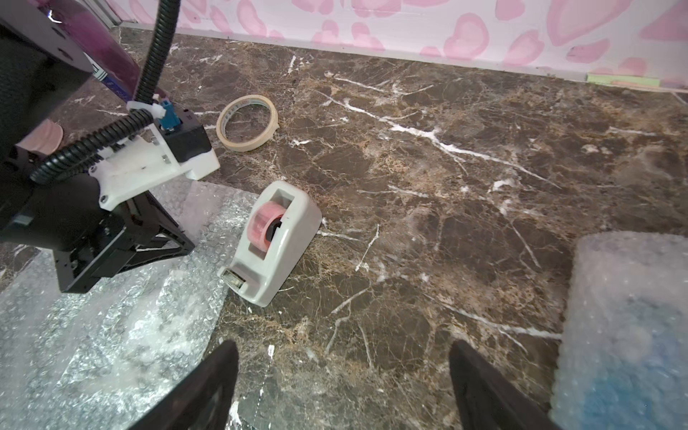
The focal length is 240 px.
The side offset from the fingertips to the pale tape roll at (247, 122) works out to 14.5 centimetres left.
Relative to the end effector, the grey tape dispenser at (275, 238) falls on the left.
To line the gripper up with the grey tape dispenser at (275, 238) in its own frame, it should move 6.7 centimetres left and 3.7 centimetres down.
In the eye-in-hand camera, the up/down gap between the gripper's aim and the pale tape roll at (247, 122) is 4.3 centimetres up.
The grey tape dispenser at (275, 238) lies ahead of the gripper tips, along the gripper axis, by 14.0 centimetres.
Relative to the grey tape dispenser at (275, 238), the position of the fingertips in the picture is lower.
